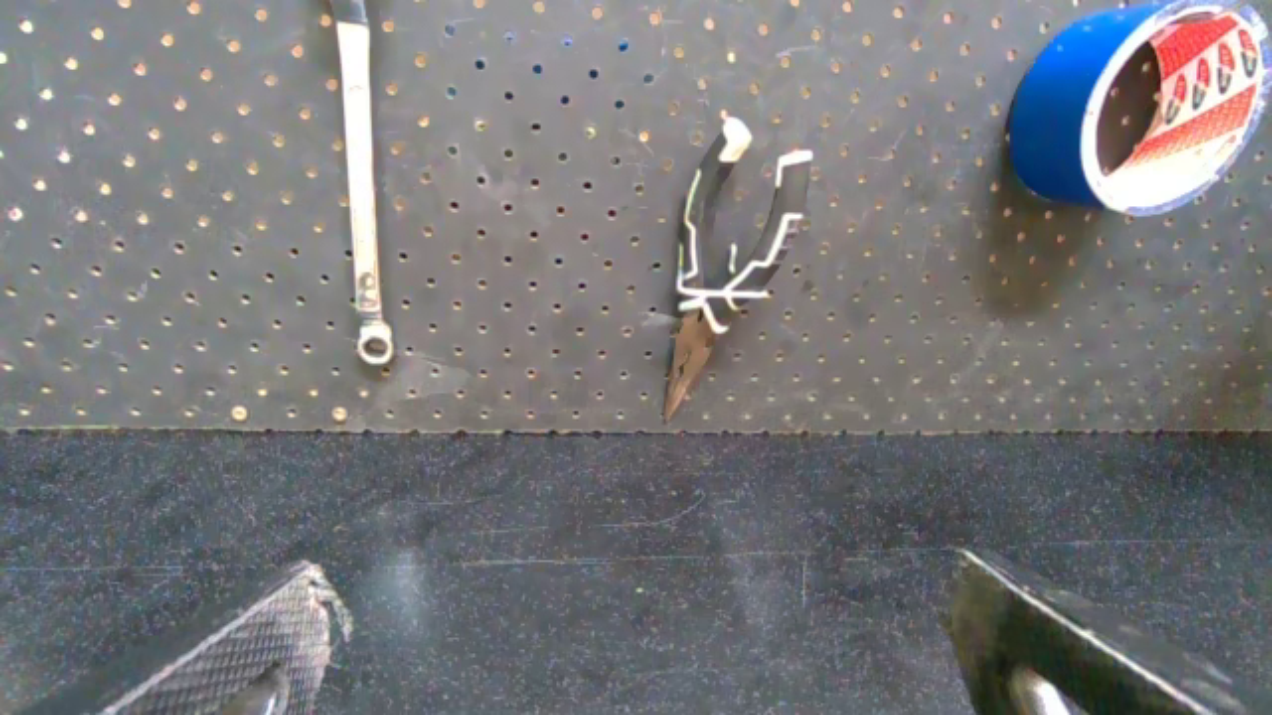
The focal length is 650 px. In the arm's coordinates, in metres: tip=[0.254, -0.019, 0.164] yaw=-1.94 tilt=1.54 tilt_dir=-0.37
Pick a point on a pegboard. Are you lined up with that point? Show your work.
Pegboard: at (978, 308)
Going straight down, the gripper lands: below the image
Gap right in the image ≈ 0.199 m
Gap up in the image ≈ 0.294 m
Image right, in the arm's axes = (cos(yaw), sin(yaw)) = (cos(-1.94), sin(-1.94)) = (-0.361, -0.933)
Image up, in the arm's axes = (-sin(yaw), cos(yaw)) = (0.933, -0.361)
Move = gap right * image right + gap up * image up = 0.199 * (-0.361, -0.933) + 0.294 * (0.933, -0.361) = (0.202, -0.292) m
Target = tip + move = (0.254, -0.019) + (0.202, -0.292) = (0.456, -0.311) m
Distance to move = sqrt(0.202^2 + (-0.292)^2) = 0.355 m
Lined up (within 0.02 m)? 0.355 >= 0.02, so no
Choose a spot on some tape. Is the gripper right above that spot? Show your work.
Tape: at (1141, 96)
Going straight down, the gripper lands: below the image
Gap right in the image ≈ 0.239 m
Gap up in the image ≈ 0.299 m
Image right, in the arm's axes = (cos(yaw), sin(yaw)) = (cos(-1.94), sin(-1.94)) = (-0.361, -0.933)
Image up, in the arm's axes = (-sin(yaw), cos(yaw)) = (0.933, -0.361)
Move = gap right * image right + gap up * image up = 0.239 * (-0.361, -0.933) + 0.299 * (0.933, -0.361) = (0.193, -0.331) m
Target = tip + move = (0.254, -0.019) + (0.193, -0.331) = (0.447, -0.350) m
Distance to move = sqrt(0.193^2 + (-0.331)^2) = 0.383 m
Lined up (within 0.02 m)? 0.383 >= 0.02, so no
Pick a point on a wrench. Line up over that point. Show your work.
Wrench: at (372, 350)
Going straight down, the gripper lands: below the image
Gap right in the image ≈ -0.139 m
Gap up in the image ≈ 0.229 m
Image right, in the arm's axes = (cos(yaw), sin(yaw)) = (cos(-1.94), sin(-1.94)) = (-0.361, -0.933)
Image up, in the arm's axes = (-sin(yaw), cos(yaw)) = (0.933, -0.361)
Move = gap right * image right + gap up * image up = -0.139 * (-0.361, -0.933) + 0.229 * (0.933, -0.361) = (0.264, 0.047) m
Target = tip + move = (0.254, -0.019) + (0.264, 0.047) = (0.518, 0.028) m
Distance to move = sqrt(0.264^2 + 0.047^2) = 0.268 m
Already lined up (within 0.02 m)? 0.268 >= 0.02, so no
